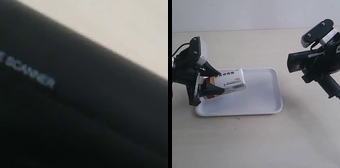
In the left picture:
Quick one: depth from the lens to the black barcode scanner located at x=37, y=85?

8.8 centimeters

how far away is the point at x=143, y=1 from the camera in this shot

25.3 centimeters

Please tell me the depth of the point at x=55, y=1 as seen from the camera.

23.8 centimeters

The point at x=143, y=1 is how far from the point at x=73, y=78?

17.7 centimeters

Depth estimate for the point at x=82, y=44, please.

9.6 centimeters

